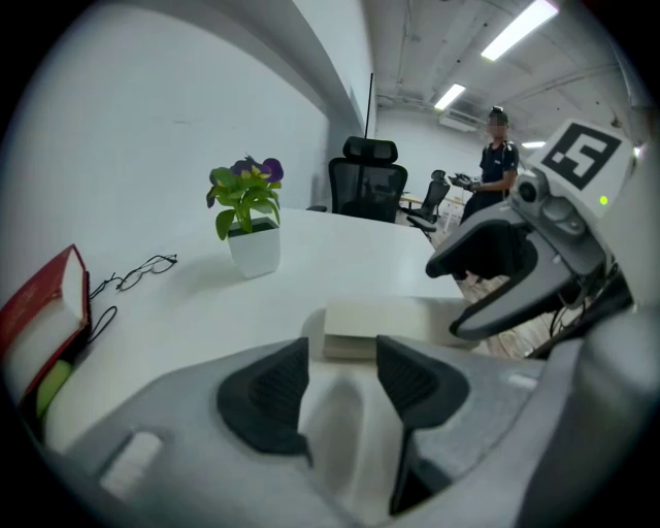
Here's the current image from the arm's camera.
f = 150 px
(1) the camera and the black office chair seen at x=366, y=180 more than 200 centimeters apart? Yes or no?
Solution: No.
(2) How far away does the spot at x=278, y=169 sit from the point where this was shot (centimeters)? No need to be exact. Leave out the unit.
Solution: 16
(3) Which of the spot at x=339, y=234 and the case seen at x=387, y=325 is at the greater distance from the camera?
Solution: spot at x=339, y=234
(4) Does the spot at x=456, y=150 appear deeper in the image than the spot at x=265, y=338? Yes or no?
Solution: Yes.
